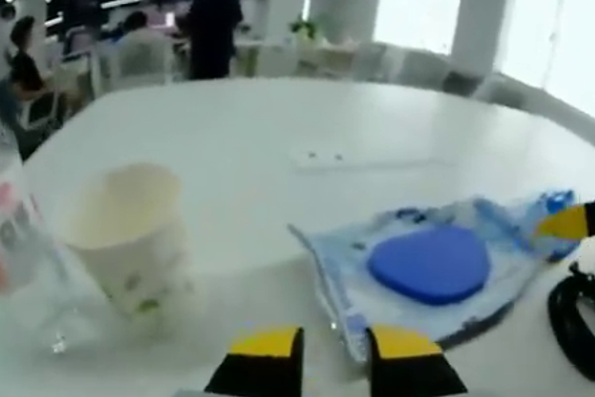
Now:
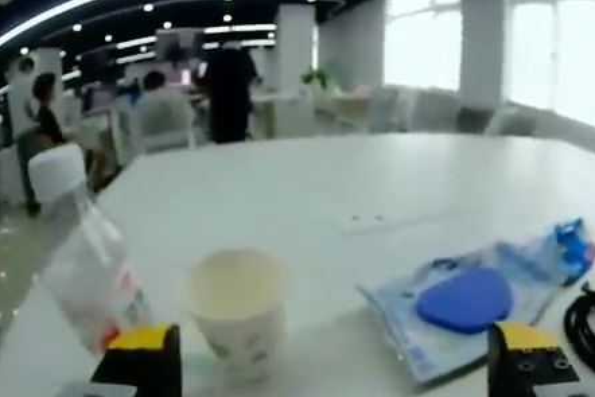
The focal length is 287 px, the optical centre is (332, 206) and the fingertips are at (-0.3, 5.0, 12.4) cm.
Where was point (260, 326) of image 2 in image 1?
[141, 262]
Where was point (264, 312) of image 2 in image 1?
[135, 239]
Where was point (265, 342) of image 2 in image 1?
[153, 285]
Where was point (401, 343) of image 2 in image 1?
[338, 307]
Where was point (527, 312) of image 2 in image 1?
[507, 285]
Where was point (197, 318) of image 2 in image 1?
[69, 246]
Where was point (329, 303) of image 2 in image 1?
[261, 248]
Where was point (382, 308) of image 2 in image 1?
[320, 259]
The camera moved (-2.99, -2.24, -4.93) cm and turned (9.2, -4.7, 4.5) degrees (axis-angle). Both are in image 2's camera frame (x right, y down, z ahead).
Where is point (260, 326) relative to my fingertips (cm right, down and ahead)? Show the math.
In image 1: (141, 262)
Lens distortion: too large to triangulate
Estimated depth ~ 14.7 cm
Right of the camera ~ -4.1 cm
Down from the camera ~ 6.7 cm
Offset = (right, down, depth) - fingertips = (-4.1, 6.7, 14.7) - (-0.3, 5.0, 12.4) = (-3.8, 1.7, 2.3) cm
Would closing now pinch that exact spot? no
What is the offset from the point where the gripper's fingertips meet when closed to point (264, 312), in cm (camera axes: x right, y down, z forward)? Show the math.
In image 1: (135, 239)
Lens distortion: too large to triangulate
Estimated depth ~ 14.4 cm
Right of the camera ~ -3.7 cm
Down from the camera ~ 5.7 cm
Offset = (right, down, depth) - fingertips = (-3.7, 5.7, 14.4) - (-0.3, 5.0, 12.4) = (-3.4, 0.7, 2.0) cm
Would closing now pinch that exact spot? no
